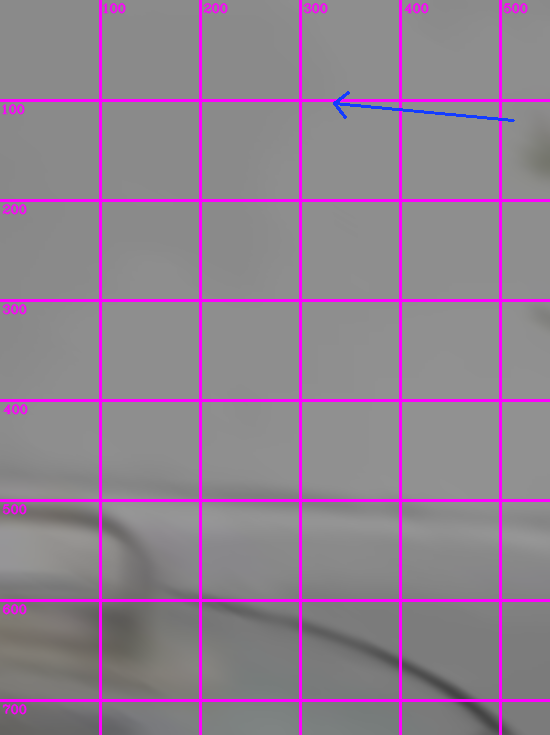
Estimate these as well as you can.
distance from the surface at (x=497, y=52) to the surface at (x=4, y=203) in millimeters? 348 millimetres
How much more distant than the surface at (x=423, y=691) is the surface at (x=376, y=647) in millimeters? 57 millimetres
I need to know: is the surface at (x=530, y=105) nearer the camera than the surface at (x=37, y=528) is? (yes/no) No
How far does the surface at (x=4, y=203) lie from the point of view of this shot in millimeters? 672 millimetres
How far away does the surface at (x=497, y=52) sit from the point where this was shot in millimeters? 635 millimetres
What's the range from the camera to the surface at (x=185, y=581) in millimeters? 450 millimetres
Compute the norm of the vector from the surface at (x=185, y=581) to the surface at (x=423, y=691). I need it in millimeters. 153 millimetres
